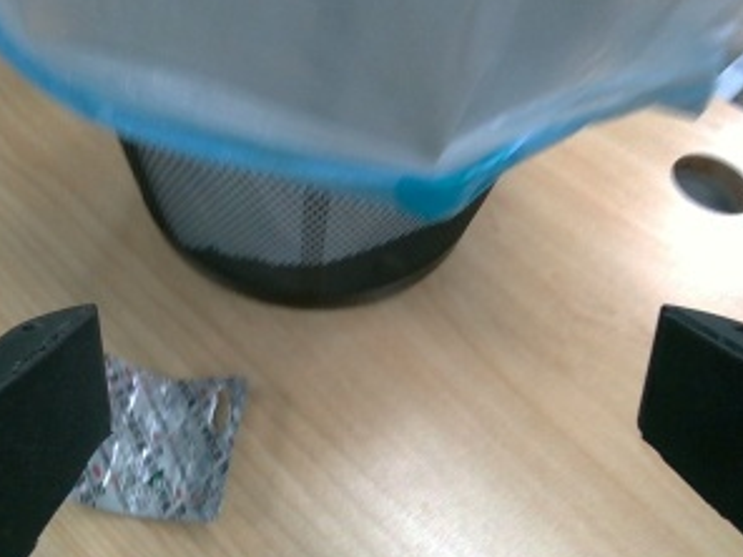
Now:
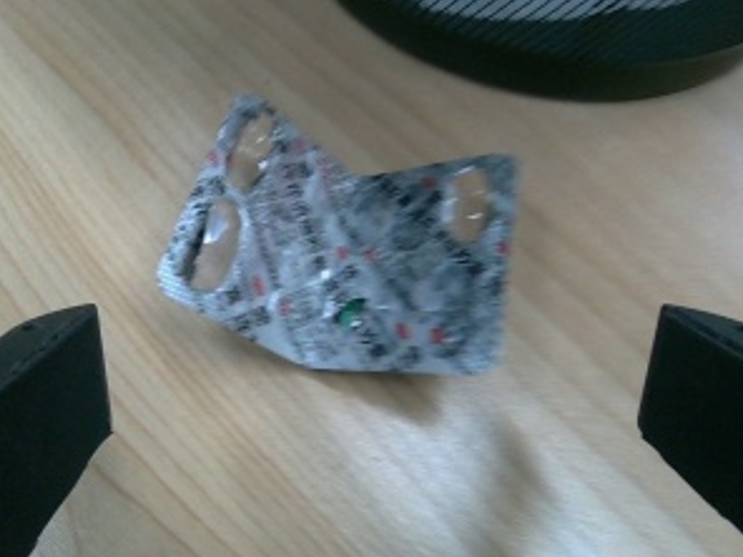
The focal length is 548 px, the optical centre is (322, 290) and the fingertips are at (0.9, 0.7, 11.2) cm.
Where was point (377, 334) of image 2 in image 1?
[167, 495]
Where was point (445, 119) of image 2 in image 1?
[233, 329]
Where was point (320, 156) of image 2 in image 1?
[142, 375]
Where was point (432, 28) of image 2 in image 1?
[221, 268]
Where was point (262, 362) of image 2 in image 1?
[104, 514]
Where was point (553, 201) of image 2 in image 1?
[296, 384]
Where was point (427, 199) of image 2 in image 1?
[203, 404]
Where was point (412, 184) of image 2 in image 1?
[197, 391]
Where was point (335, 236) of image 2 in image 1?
[153, 425]
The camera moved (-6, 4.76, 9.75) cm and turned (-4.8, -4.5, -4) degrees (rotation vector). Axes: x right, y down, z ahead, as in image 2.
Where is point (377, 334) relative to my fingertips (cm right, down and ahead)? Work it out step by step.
In image 1: (167, 495)
Lens distortion: small
With the camera's turn undone = (167, 495) rotated by (4.8, 4.5, 4) degrees = (204, 432)
Parallax in x = 204 - 377 = -173 px
Pixels from centre = 204 - 322 = -118 px
Depth = (focal length × move right - pixels from centre × move ahead) / parallax = (548 × (-6) - (-118) × 9.75) / (-173) = (-3288 - (-1150.5)) / (-173) = -2137.5 / (-173) = 12.4 cm
Right of the camera = (x - centre x) × depth / focal length = (377 - 322) × 12.4 / 548 = 1.2 cm
Down from the camera = (y - centre y) × depth / focal length = (334 - 290) × 12.4 / 548 = 1.0 cm
From the fingertips = (right, down, depth) - fingertips = (1.2, 1.0, 12.4) - (0.9, 0.7, 11.2) = (0.3, 0.3, 1.2) cm
Between the fingers? maybe
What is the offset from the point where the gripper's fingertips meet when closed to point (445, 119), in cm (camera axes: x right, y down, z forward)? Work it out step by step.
In image 1: (233, 329)
Lens distortion: small
With the camera's turn undone = (233, 329) rotated by (4.8, 4.5, 4) degrees = (276, 278)
Parallax in x = 276 - 445 = -169 px
Pixels from centre = 276 - 322 = -46 px
Depth = (focal length × move right - pixels from centre × move ahead) / parallax = (548 × (-6) - (-46) × 9.75) / (-169) = (-3288 - (-448.5)) / (-169) = -2839.5 / (-169) = 16.8 cm
Right of the camera = (x - centre x) × depth / focal length = (445 - 322) × 16.8 / 548 = 3.8 cm
Down from the camera = (y - centre y) × depth / focal length = (119 - 290) × 16.8 / 548 = -5.2 cm
From the fingertips = (right, down, depth) - fingertips = (3.8, -5.2, 16.8) - (0.9, 0.7, 11.2) = (2.9, -5.9, 5.6) cm
Between the fingers? no
